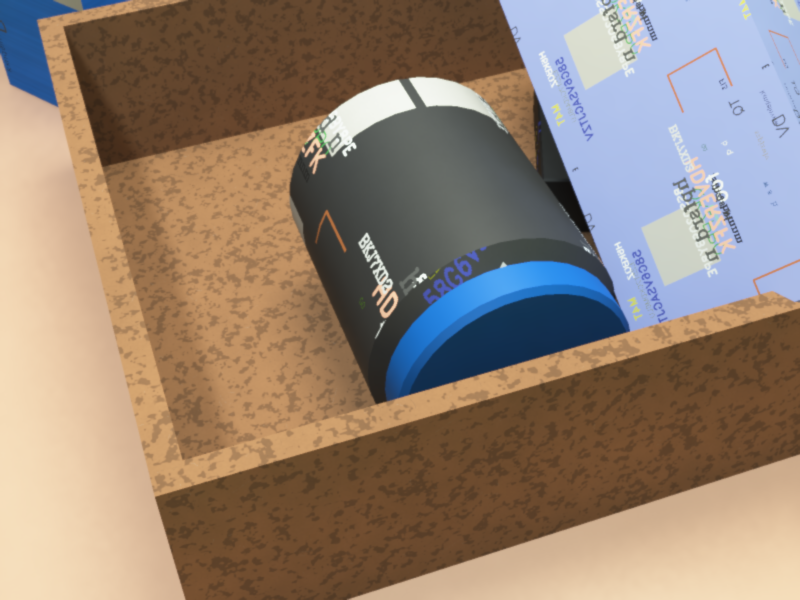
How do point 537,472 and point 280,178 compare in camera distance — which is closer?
point 537,472

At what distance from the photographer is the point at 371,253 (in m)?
0.387

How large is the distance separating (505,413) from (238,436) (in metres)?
0.120

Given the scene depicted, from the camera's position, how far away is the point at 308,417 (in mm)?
434

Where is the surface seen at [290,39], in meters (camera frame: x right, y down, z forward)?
(-0.048, -0.114, 0.536)

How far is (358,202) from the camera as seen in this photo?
401 millimetres

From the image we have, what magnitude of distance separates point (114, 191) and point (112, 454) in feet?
0.484

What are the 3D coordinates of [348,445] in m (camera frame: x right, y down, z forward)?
(-0.014, 0.040, 0.334)

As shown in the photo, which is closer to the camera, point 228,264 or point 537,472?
point 537,472

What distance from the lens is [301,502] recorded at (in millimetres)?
343

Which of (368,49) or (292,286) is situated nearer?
(292,286)

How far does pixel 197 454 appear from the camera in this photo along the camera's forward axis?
424mm

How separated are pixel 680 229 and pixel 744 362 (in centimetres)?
4.6

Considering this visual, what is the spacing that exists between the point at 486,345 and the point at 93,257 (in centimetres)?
21.1

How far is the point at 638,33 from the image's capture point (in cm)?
38.9

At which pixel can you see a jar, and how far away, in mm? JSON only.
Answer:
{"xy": [442, 241], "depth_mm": 371}

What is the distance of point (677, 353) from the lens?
356 millimetres

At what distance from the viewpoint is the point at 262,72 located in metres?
0.542
